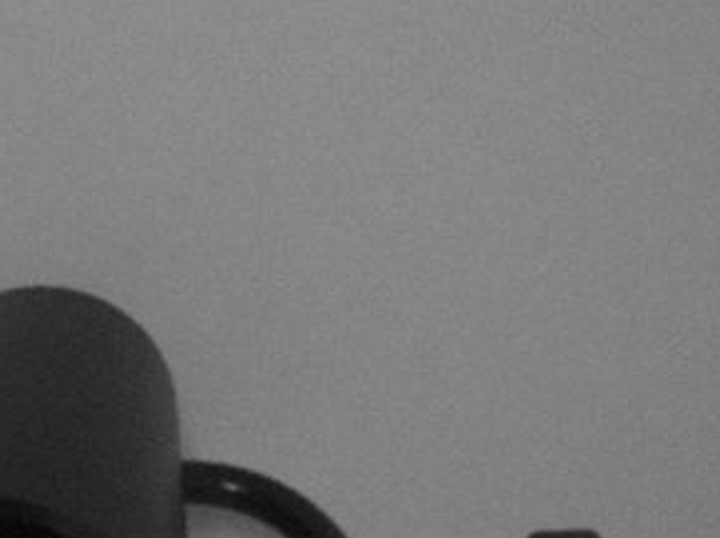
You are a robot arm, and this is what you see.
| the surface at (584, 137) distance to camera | 10 inches |
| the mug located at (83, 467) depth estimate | 6 inches |
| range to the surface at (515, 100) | 10 inches |
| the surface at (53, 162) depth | 9 inches |
